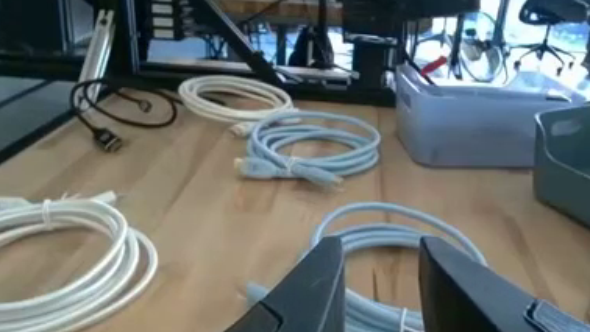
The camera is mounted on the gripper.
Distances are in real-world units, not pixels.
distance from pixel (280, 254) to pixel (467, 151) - 26 centimeters
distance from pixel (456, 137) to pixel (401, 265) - 20 centimeters
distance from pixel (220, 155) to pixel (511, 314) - 50 centimeters
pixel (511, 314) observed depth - 7 centimeters
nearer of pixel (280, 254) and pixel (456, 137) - pixel (280, 254)
